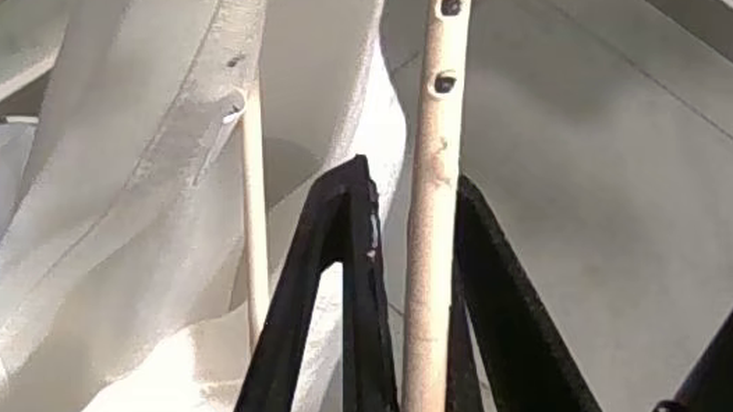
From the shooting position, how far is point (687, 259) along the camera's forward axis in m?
1.227

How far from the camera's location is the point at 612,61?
1373mm

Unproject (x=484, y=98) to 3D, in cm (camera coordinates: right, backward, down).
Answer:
(15.8, -126.0, -14.8)

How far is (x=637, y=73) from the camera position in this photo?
1.376 metres

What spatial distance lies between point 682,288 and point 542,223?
8.04 inches

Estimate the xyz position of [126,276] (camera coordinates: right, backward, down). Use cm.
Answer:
(-5.2, -19.1, 1.5)

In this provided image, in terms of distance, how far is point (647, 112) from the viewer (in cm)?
134.2

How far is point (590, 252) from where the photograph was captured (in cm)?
118.3

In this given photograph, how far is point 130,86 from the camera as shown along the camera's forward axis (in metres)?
0.157

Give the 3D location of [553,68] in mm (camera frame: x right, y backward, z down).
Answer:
(266, -1325, -198)

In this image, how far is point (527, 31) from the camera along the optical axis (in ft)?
4.423

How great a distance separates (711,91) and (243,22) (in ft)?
4.504

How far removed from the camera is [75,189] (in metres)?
0.172

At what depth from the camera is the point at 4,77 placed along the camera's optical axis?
0.973 m

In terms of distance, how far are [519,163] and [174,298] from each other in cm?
105.0
